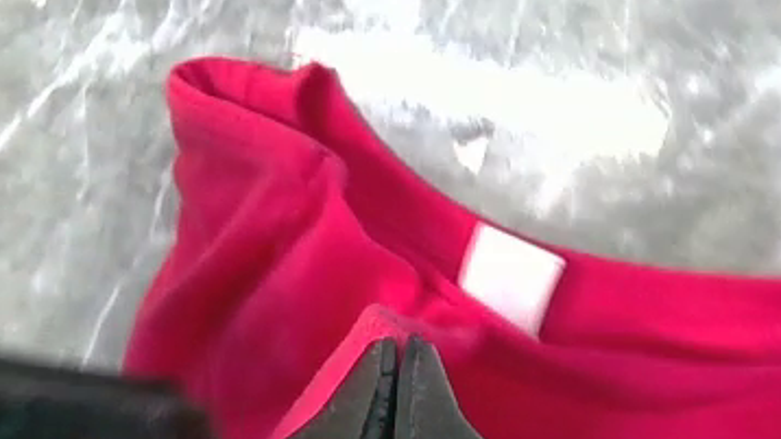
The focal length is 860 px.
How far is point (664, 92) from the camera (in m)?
0.23
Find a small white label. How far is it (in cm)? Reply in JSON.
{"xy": [509, 274], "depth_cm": 24.3}
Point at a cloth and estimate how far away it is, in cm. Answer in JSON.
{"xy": [640, 392], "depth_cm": 22.9}
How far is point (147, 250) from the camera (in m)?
0.30
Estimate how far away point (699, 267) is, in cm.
23.4
